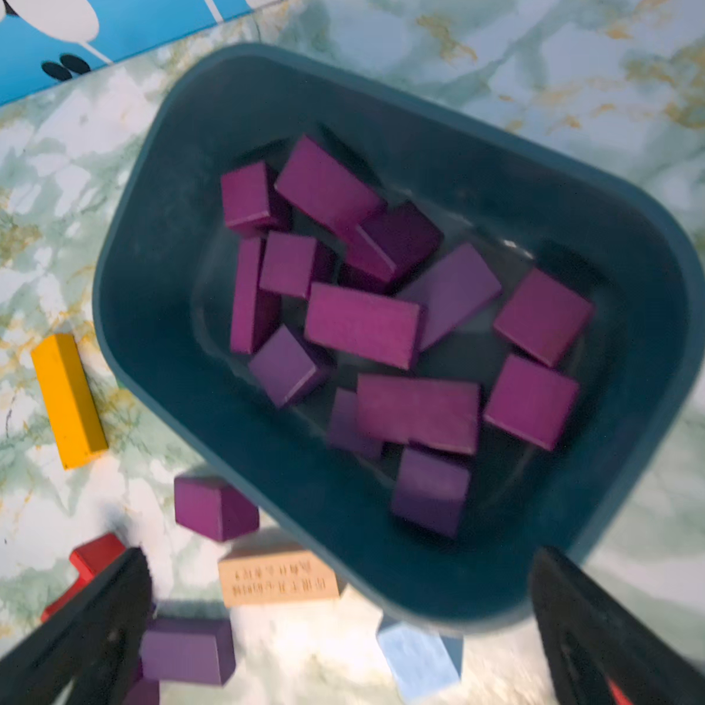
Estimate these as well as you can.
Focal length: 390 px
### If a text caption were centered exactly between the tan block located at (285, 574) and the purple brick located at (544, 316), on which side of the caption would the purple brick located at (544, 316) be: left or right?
Right.

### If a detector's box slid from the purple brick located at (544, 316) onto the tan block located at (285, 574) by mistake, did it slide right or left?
Left.

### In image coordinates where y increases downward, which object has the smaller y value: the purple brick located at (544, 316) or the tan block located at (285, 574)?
The purple brick.

